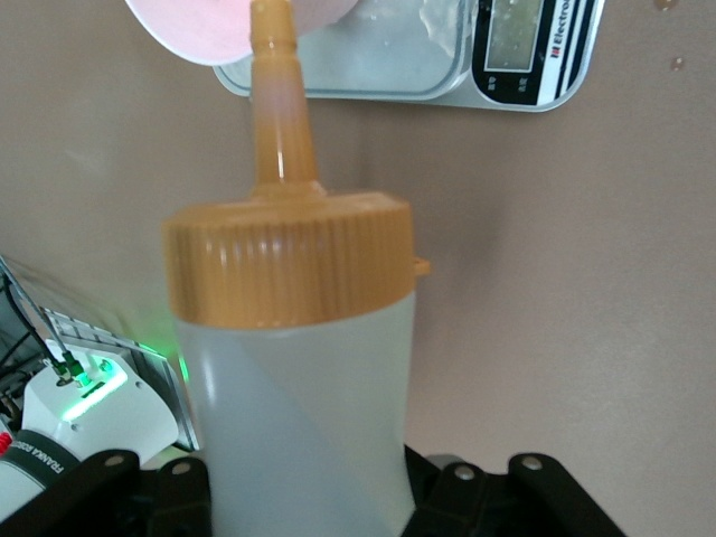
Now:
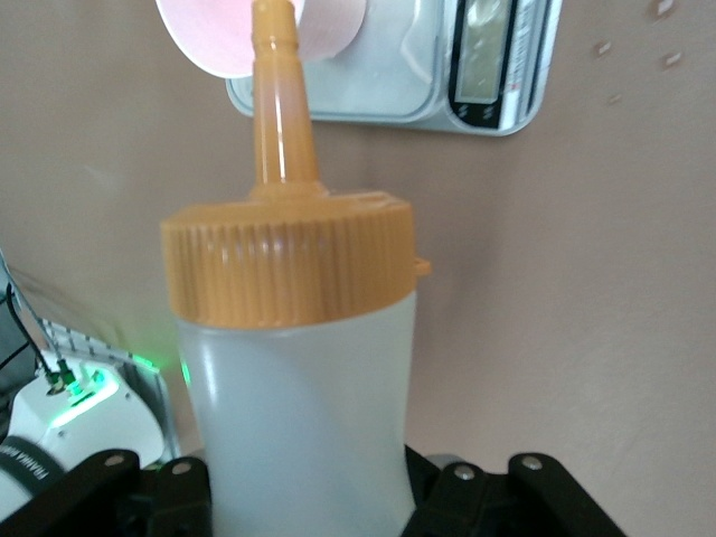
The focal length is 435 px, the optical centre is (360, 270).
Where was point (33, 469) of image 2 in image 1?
[49, 463]
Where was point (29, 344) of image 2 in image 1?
[31, 333]
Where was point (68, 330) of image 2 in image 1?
[71, 319]
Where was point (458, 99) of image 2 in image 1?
[487, 67]
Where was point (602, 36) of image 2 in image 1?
out of view
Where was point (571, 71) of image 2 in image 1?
[626, 28]
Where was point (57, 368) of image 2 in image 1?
[63, 359]
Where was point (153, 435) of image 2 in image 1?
[166, 424]
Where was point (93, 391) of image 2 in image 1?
[102, 380]
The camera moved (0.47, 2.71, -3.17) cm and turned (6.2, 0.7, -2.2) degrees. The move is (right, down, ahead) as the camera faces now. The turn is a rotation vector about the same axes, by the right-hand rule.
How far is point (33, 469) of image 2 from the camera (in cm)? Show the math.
Same point in image 1: (49, 463)
Lens distortion: small
Corrected for the turn = (49, 463) rotated by (-6.2, -0.7, 2.2) degrees = (15, 511)
Disparity in y = 511 − 469 = 42 px
Pixels from centre = 511 − 270 = 241 px
Depth = (focal length × move down − pixels from centre × move ahead) / disparity = (435 × 2.71 − 241 × (-3.17)) / 42 = (1178.85 − (-763.97)) / 42 = 1942.82 / 42 = 46.3 cm
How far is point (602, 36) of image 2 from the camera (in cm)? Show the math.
Same point in image 1: out of view, so can't triangulate
Depth ≈ 22.5 cm
